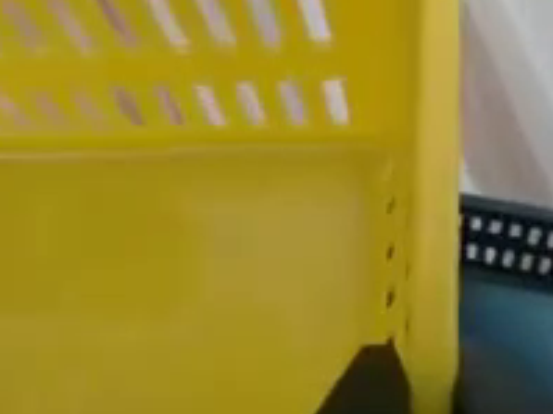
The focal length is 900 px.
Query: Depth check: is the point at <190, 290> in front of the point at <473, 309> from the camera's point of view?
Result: yes
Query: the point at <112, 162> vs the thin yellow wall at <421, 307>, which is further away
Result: point at <112, 162>
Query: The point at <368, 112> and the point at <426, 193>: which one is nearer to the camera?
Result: point at <426, 193>
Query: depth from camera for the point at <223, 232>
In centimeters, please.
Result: 16
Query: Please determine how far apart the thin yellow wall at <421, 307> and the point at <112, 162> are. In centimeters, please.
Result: 9
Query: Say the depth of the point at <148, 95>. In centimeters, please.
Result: 15
